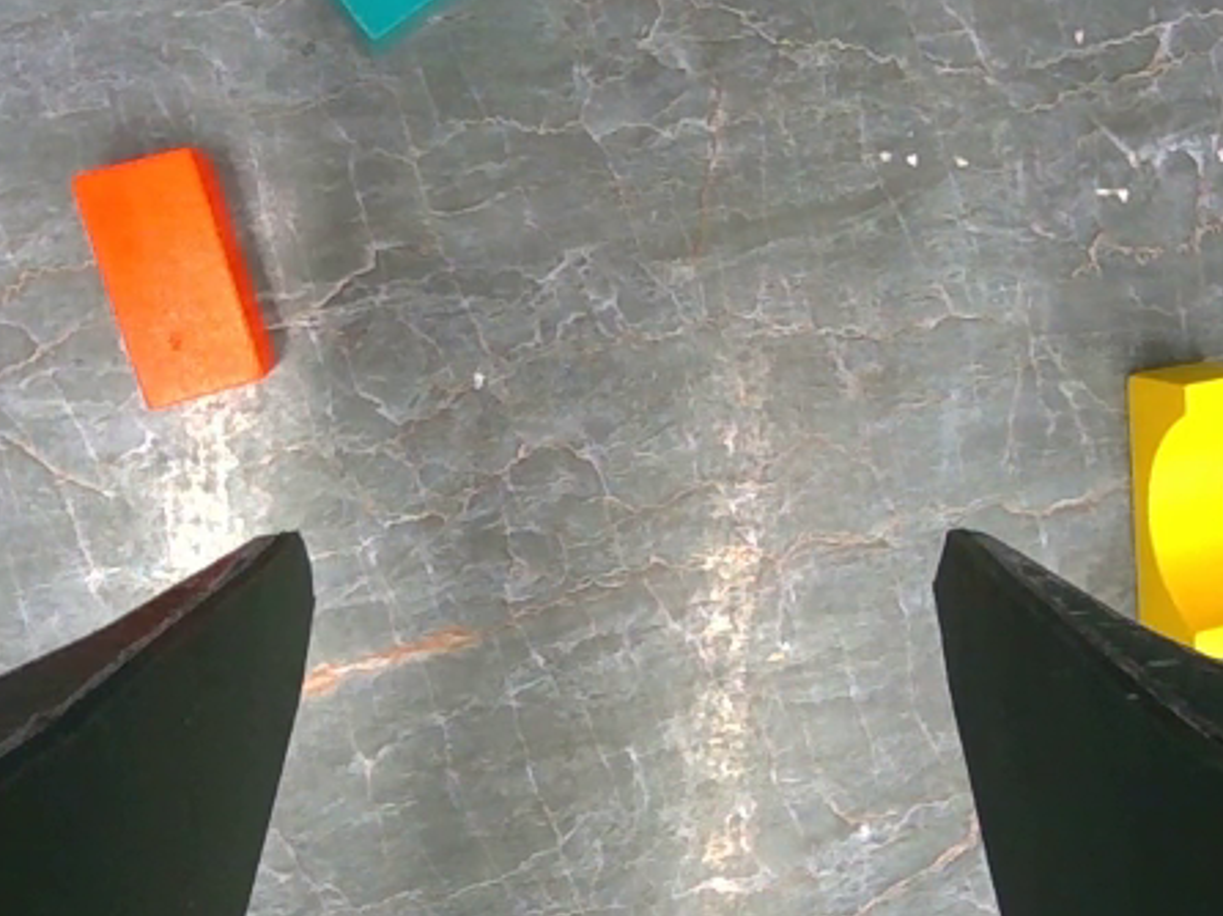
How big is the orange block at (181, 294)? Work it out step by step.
True size ≈ 5.0 cm
Endpoints: (136, 159), (213, 390)
Apparent size = √((213 - 136)² + (390 - 159)²) = 243 px
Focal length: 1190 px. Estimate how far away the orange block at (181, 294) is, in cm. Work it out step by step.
Depth = focal length · true size / apparent size = 1190 · 5.0 / 243 = 24.5 cm
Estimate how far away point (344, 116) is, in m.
0.272
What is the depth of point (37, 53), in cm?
25.7
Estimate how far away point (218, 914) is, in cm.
11.6
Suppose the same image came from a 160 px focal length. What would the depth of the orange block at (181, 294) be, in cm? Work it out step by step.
Depth = focal length · true size / apparent size = 160 · 5.0 / 243 = 3.3 cm
